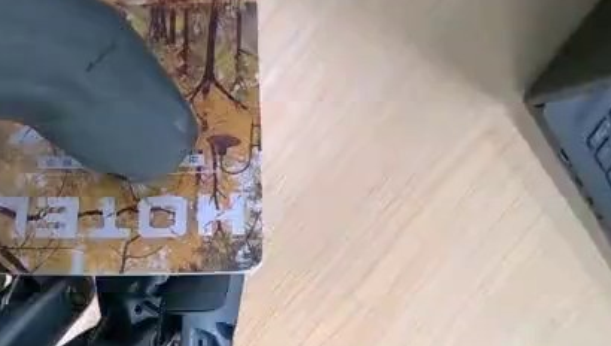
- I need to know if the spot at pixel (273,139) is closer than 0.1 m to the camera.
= Nope.
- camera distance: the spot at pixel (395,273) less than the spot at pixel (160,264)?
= Nope.
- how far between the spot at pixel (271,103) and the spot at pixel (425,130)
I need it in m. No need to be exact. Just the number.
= 0.09
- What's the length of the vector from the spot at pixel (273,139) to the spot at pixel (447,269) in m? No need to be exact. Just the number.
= 0.14
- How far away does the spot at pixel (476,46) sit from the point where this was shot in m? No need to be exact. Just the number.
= 0.36
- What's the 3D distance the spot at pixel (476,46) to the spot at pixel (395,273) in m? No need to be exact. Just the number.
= 0.12
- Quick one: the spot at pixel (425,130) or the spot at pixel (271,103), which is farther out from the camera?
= spot at pixel (425,130)
